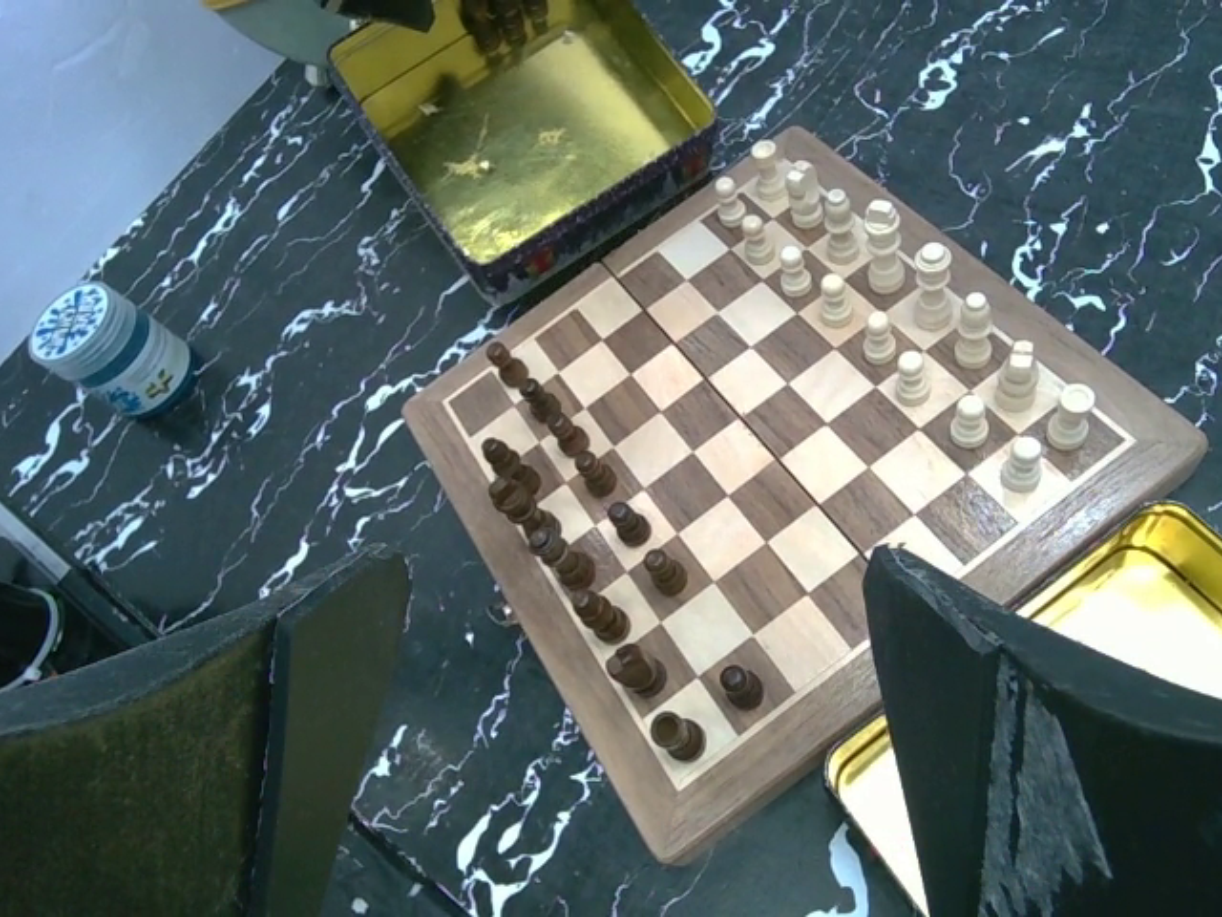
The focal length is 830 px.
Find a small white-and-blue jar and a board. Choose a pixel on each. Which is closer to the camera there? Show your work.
Small white-and-blue jar: pixel (102, 344), depth ≈ 51.7 cm
Board: pixel (776, 459), depth ≈ 39.1 cm
Comparison: 39.1 < 51.7
Closer: board
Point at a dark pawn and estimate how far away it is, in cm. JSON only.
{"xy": [634, 667], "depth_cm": 33.4}
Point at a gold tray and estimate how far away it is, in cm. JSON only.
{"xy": [1163, 600], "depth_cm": 33.6}
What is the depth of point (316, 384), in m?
0.536
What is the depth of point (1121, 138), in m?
0.449
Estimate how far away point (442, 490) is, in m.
0.469
